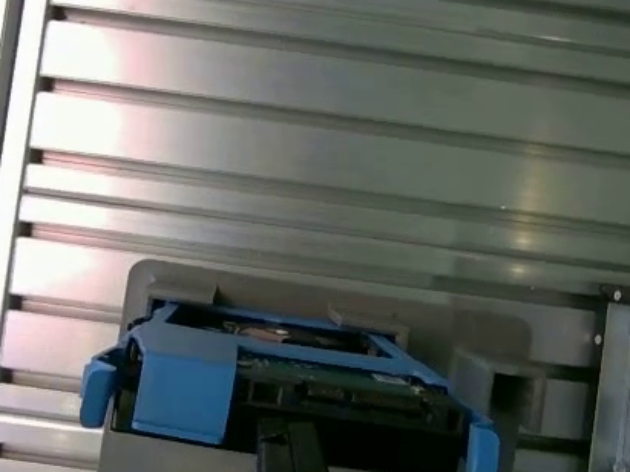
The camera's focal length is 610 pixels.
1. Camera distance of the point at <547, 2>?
approx. 13.5 inches
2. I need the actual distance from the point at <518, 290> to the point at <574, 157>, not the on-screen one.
approx. 3.1 inches
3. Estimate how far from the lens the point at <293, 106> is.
approx. 12.9 inches
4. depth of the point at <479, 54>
approx. 13.3 inches
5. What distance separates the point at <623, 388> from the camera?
approx. 13.3 inches
